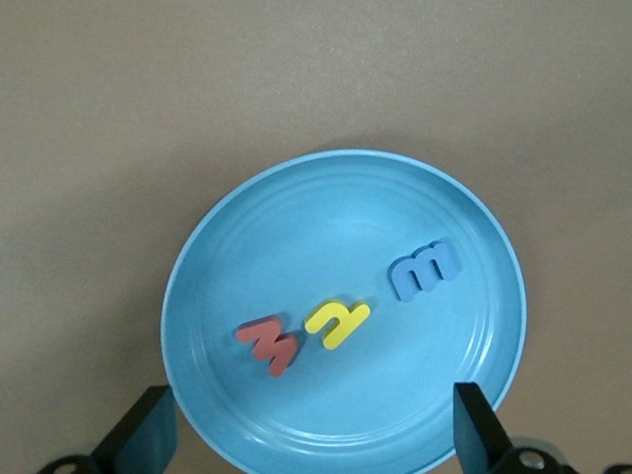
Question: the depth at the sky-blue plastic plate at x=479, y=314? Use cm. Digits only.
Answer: 27.2

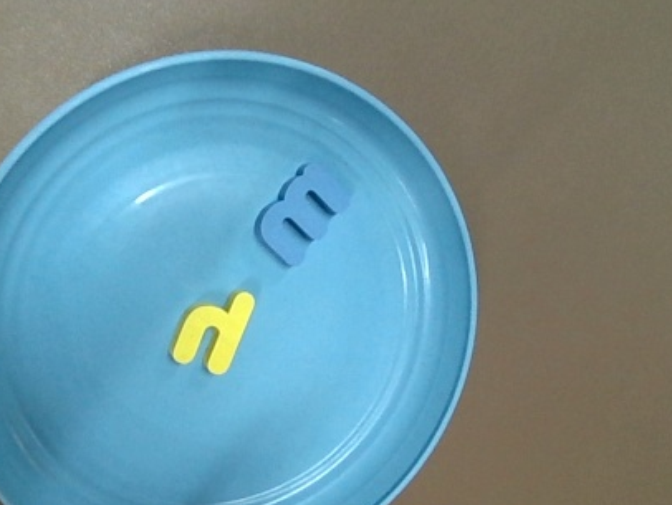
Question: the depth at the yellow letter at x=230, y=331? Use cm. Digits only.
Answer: 23.8

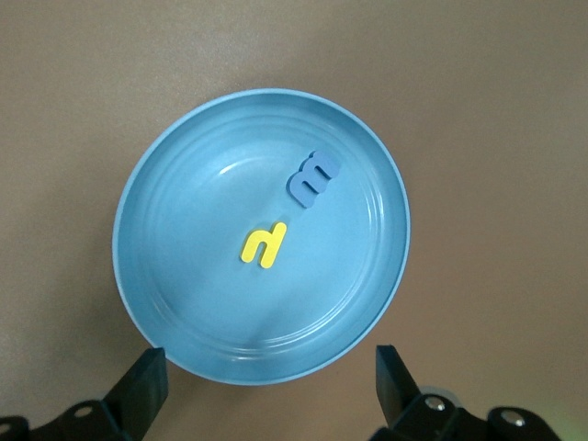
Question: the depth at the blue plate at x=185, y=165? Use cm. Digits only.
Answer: 22.1

